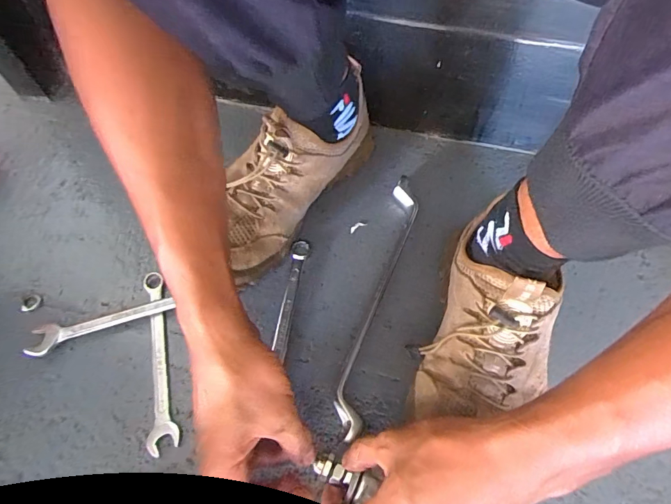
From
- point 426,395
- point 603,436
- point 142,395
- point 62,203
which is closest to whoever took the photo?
point 603,436

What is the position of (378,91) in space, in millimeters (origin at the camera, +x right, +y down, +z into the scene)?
(52, -192, 490)

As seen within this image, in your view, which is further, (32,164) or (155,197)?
(32,164)

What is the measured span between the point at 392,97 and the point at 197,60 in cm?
27.7

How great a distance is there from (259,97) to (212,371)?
0.372 meters

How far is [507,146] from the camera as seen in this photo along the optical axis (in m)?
0.525

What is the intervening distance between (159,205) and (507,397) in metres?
0.301

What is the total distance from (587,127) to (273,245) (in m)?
0.303

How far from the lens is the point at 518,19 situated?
397 millimetres

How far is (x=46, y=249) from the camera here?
1.484 feet

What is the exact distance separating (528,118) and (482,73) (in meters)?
0.083

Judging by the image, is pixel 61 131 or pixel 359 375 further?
pixel 61 131

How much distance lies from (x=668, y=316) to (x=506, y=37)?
1.066ft

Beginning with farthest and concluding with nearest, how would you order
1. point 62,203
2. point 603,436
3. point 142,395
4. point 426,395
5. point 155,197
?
point 62,203 > point 142,395 > point 426,395 > point 155,197 > point 603,436

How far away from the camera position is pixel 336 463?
33.3 cm

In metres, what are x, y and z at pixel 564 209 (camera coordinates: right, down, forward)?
(0.124, -0.023, 0.222)

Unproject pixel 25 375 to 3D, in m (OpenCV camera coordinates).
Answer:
(-0.291, 0.116, 0.383)

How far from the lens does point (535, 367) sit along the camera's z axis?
34.0cm

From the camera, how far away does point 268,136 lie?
0.406 m

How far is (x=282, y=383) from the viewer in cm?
29.2

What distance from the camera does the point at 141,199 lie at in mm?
266

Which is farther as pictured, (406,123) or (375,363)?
(406,123)

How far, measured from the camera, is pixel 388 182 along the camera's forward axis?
0.503 meters
